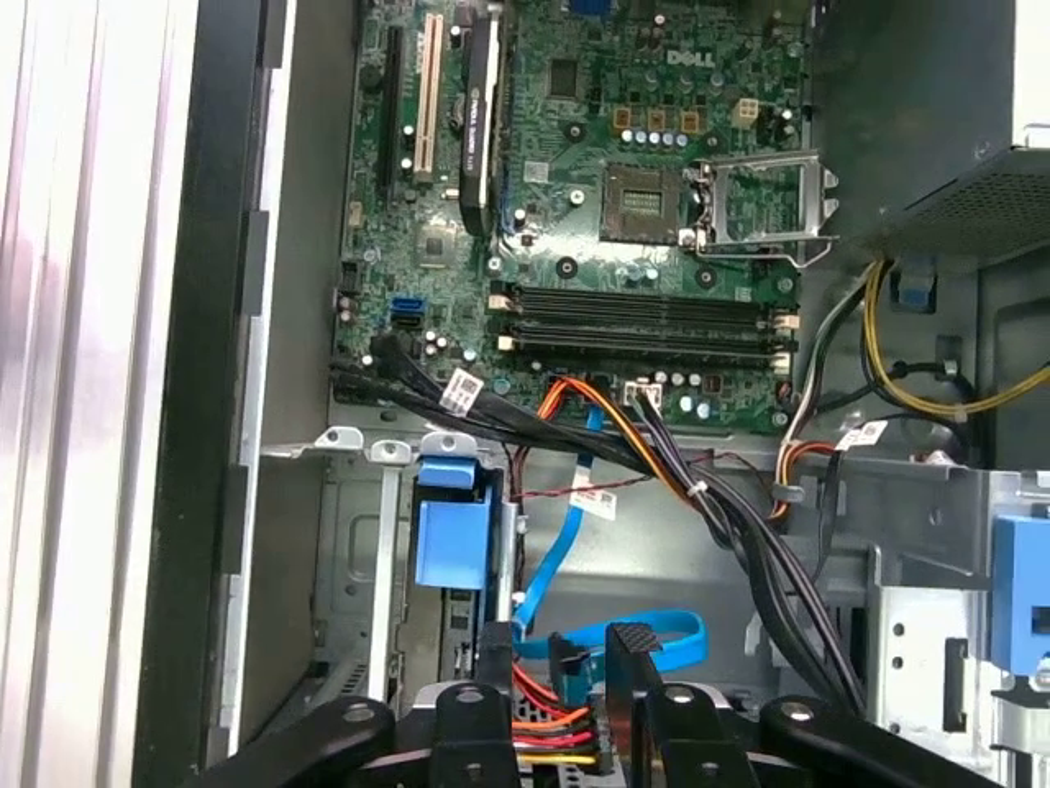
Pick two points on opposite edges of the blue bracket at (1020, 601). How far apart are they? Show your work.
Actual span ~ 4.6 cm
Opposite edges: (1020, 517), (1020, 675)
Apparent span = 675 - 517 = 158 px
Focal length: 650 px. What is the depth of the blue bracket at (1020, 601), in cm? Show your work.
Distance from the camera = focal length * actual span / apparent span = 650 * 4.6 / 158 = 18.9 cm
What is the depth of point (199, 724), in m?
0.182
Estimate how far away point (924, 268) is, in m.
0.348
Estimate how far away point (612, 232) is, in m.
0.347
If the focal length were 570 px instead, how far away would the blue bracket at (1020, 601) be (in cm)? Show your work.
Distance from the camera = focal length * actual span / apparent span = 570 * 4.6 / 158 = 16.6 cm
